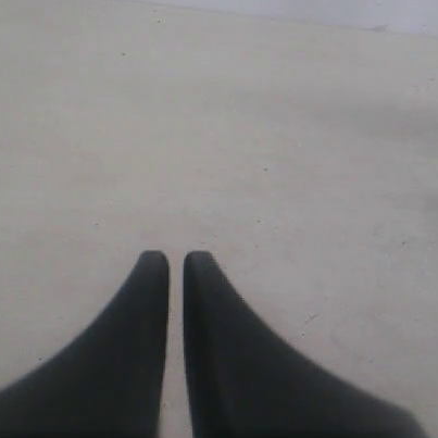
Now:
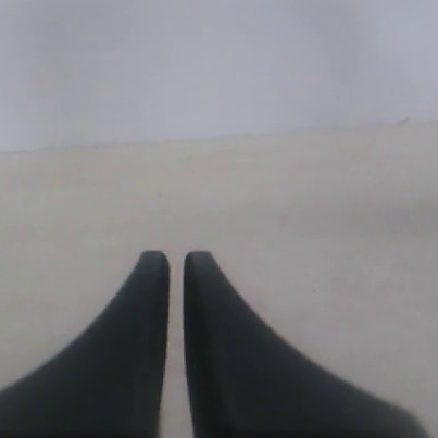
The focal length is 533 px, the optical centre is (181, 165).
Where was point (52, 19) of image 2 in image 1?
out of view
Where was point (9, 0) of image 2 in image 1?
out of view
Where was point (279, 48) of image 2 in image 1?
out of view
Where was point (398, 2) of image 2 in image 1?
out of view
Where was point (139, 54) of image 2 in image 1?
out of view
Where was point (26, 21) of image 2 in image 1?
out of view
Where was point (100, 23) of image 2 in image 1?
out of view
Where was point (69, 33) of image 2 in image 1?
out of view
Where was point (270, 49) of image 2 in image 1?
out of view
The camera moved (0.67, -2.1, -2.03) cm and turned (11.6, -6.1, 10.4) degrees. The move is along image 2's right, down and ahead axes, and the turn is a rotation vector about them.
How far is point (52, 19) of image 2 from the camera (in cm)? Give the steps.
Same point in image 1: out of view, so can't triangulate
Depth ~ 57.4 cm
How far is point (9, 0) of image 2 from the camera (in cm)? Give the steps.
Same point in image 1: out of view, so can't triangulate
Depth ~ 56.4 cm
